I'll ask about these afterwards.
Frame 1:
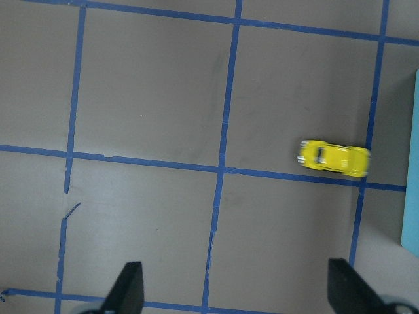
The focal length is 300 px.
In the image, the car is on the right.
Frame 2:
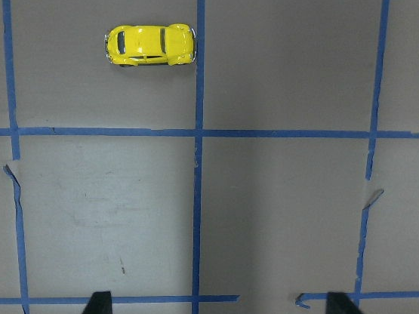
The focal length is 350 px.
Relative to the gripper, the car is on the left.
